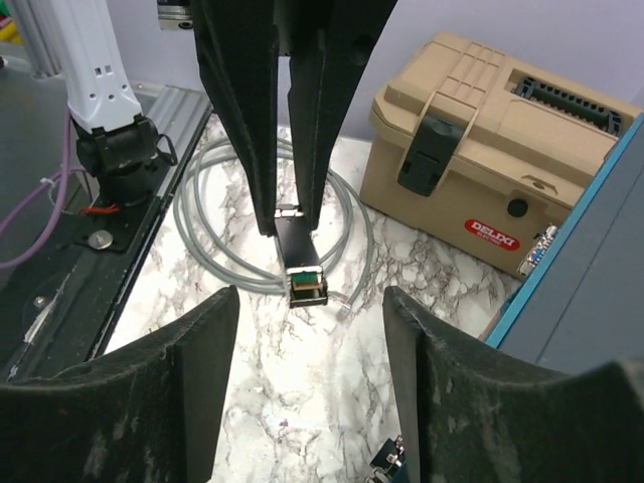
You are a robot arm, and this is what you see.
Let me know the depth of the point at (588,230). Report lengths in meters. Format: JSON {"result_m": 0.217}
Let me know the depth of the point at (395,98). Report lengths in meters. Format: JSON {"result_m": 0.483}
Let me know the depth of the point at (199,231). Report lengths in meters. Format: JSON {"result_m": 0.556}
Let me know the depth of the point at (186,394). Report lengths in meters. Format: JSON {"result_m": 0.093}
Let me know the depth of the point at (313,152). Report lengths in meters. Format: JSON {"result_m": 0.146}
